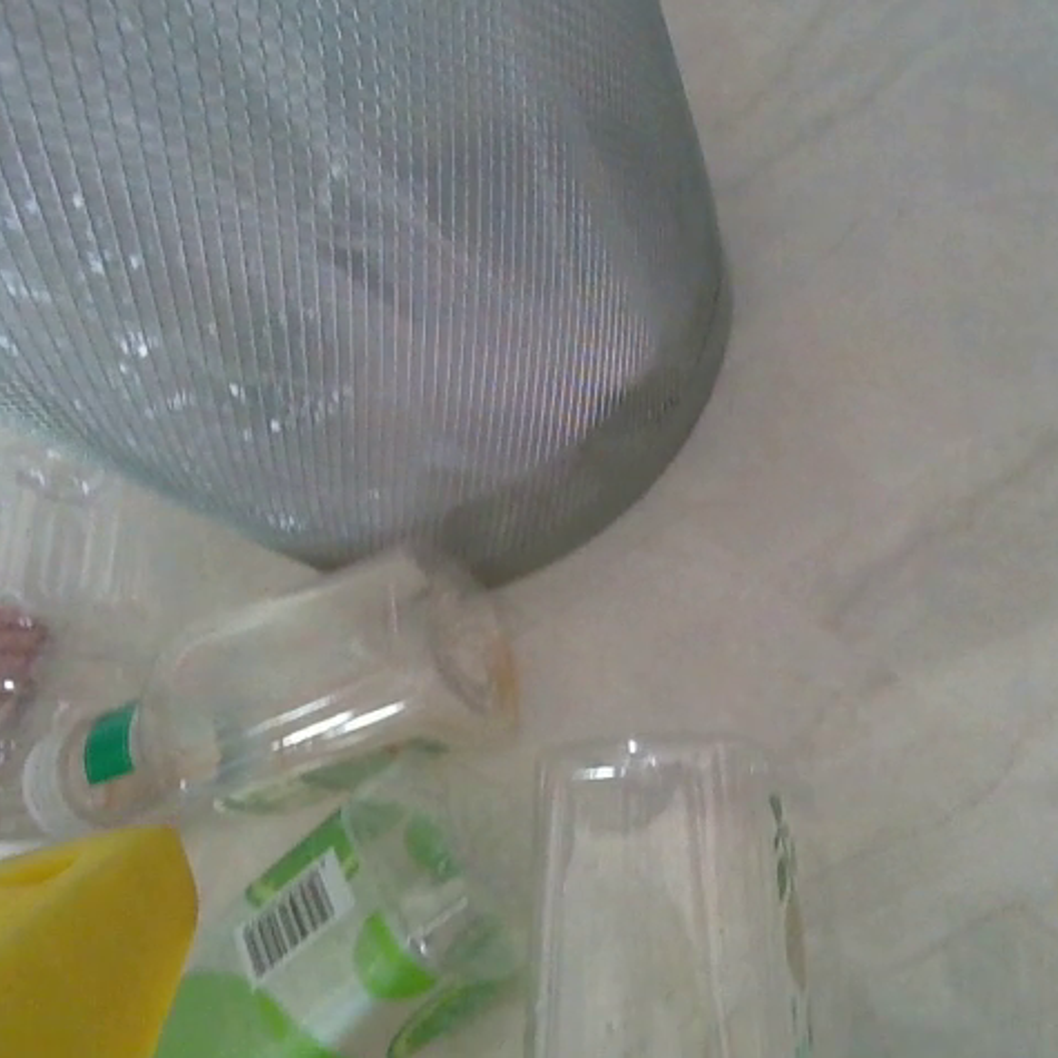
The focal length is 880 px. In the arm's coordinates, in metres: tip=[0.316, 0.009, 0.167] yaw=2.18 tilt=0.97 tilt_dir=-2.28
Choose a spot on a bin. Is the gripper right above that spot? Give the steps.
Bin: pixel (310, 268)
Spot straight below the gripper: (838, 932)
Gap right in the image: about -0.072 m
Gap up in the image: about 0.122 m
Image right, in the arm's axes = (cos(yaw), sin(yaw)) = (cos(2.18), sin(2.18)) = (-0.572, 0.820)
Image up, in the arm's axes = (-sin(yaw), cos(yaw)) = (-0.820, -0.572)
Move = gap right * image right + gap up * image up = -0.072 * (-0.572, 0.820) + 0.122 * (-0.820, -0.572) = (-0.059, -0.129) m
Target = tip + move = (0.316, 0.009) + (-0.059, -0.129) = (0.257, -0.120) m
Distance to move = sqrt((-0.059)^2 + (-0.129)^2) = 0.142 m
Lined up (within 0.02 m)? 0.142 >= 0.02, so no
